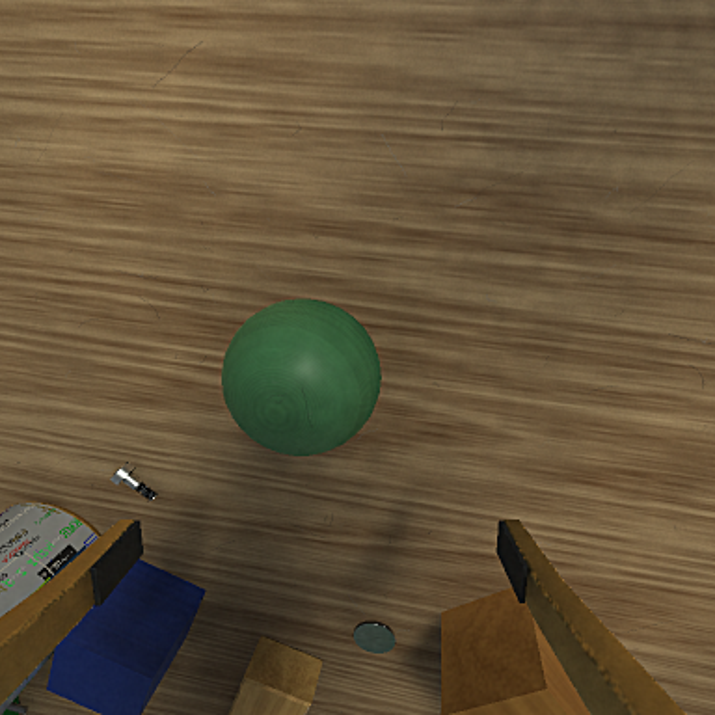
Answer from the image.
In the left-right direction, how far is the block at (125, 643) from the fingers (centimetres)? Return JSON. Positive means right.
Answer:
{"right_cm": -10.9}
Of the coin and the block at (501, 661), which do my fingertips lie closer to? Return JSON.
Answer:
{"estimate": "block"}
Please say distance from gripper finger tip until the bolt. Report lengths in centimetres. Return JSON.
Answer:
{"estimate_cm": 14.6}
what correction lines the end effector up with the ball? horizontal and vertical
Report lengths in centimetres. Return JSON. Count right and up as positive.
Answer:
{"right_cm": -0.7, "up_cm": 4.2}
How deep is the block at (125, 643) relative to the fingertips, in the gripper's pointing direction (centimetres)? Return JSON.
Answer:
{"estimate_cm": 7.4}
